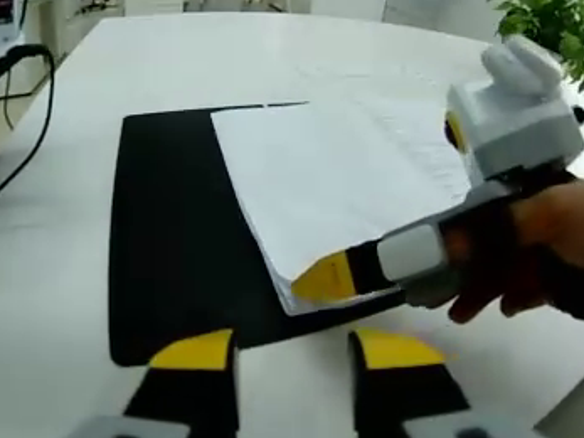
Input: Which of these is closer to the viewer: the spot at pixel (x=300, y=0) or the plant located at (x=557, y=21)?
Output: plant located at (x=557, y=21)
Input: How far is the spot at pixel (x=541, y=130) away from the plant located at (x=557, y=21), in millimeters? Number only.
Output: 920
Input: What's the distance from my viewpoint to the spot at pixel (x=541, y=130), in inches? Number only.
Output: 5.3
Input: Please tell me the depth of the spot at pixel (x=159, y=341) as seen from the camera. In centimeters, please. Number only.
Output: 20.1
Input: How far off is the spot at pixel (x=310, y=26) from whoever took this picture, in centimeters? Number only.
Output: 90.8
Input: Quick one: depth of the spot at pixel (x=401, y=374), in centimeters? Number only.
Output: 8.8
